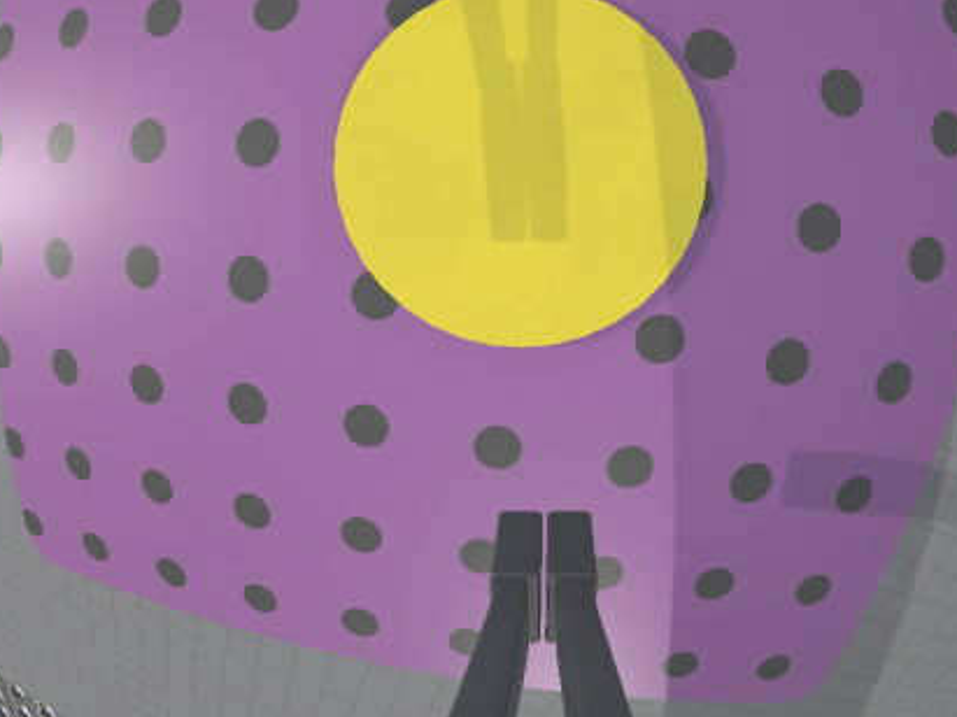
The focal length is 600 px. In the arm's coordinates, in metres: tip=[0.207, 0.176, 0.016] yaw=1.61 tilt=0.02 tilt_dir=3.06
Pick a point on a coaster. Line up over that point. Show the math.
Coaster: at (520, 164)
Going straight down, the gripper lands at: (545, 439)
Error right in the picture ≈ -0.005 m
Error up in the picture ≈ 0.074 m
Picture right, in the arm's axes = (cos(yaw), sin(yaw)) = (cos(1.61), sin(1.61)) = (-0.039, 0.999)
Picture up, in the arm's axes = (-sin(yaw), cos(yaw)) = (-0.999, -0.039)
Move = error right × picture right + error up × picture up = -0.005 × (-0.039, 0.999) + 0.074 × (-0.999, -0.039) = (-0.074, -0.008) m
Goal = tip + move = (0.207, 0.176) + (-0.074, -0.008) = (0.133, 0.168) m
Length of the move = √((-0.074)² + (-0.008)²) = 0.074 m
Lined up before the move (within 0.02 m)? 0.074 ≥ 0.02, so no
